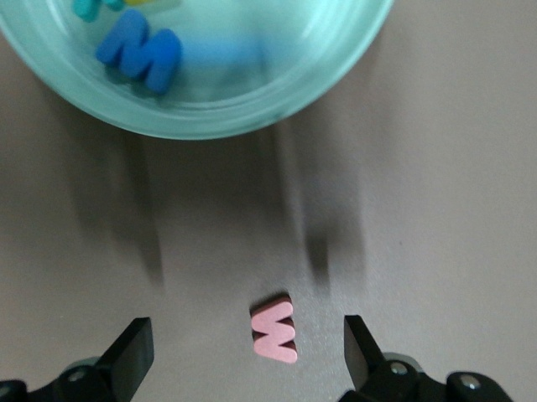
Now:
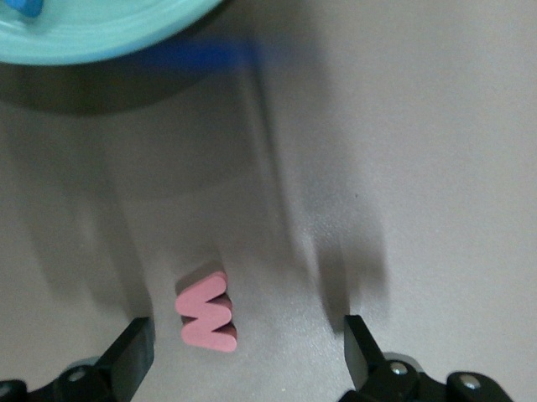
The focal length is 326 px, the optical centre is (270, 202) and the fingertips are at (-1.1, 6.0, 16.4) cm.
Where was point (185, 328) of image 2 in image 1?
[257, 341]
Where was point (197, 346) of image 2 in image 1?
[265, 356]
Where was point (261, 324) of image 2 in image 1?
[316, 342]
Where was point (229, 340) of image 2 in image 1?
[291, 353]
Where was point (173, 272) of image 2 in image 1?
[249, 296]
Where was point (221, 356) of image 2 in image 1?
[284, 366]
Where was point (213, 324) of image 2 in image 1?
[280, 340]
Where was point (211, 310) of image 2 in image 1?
[280, 328]
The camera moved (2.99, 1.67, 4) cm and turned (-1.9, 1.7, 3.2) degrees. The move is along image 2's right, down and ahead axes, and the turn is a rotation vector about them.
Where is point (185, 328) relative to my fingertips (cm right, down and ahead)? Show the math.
Match in image 1: (257, 341)
Lens distortion: small
With the camera's turn undone = (257, 341) rotated by (1.9, -1.7, -3.2) degrees = (255, 329)
Disparity in x = 255 - 185 = 70 px
Pixels from centre = 255 - 270 = -15 px
Depth = (focal length * move right - pixels from centre * move ahead) / disparity = (326 * 2.99 - (-15) * 4) / 70 = (974.74 - (-60)) / 70 = 1034.74 / 70 = 14.8 cm
Right of the camera = (x - centre x) * depth / focal length = (185 - 270) * 14.8 / 326 = -3.9 cm
Down from the camera = (y - centre y) * depth / focal length = (328 - 202) * 14.8 / 326 = 5.7 cm
Offset = (right, down, depth) - fingertips = (-3.9, 5.7, 14.8) - (-1.1, 6.0, 16.4) = (-2.8, -0.3, -1.6) cm
Is that point where the fingertips would close? maybe
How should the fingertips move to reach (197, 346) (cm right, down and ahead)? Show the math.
Match in image 1: (265, 356)
Lens distortion: small
With the camera's turn undone = (265, 356) rotated by (1.9, -1.7, -3.2) degrees = (264, 343)
Disparity in x = 264 - 197 = 67 px
Pixels from centre = 264 - 270 = -6 px
Depth = (focal length * move right - pixels from centre * move ahead) / disparity = (326 * 2.99 - (-6) * 4) / 67 = (974.74 - (-24)) / 67 = 998.74 / 67 = 14.9 cm
Right of the camera = (x - centre x) * depth / focal length = (197 - 270) * 14.9 / 326 = -3.3 cm
Down from the camera = (y - centre y) * depth / focal length = (346 - 202) * 14.9 / 326 = 6.6 cm
Offset = (right, down, depth) - fingertips = (-3.3, 6.6, 14.9) - (-1.1, 6.0, 16.4) = (-2.2, 0.6, -1.5) cm
Is that point where the fingertips would close? maybe
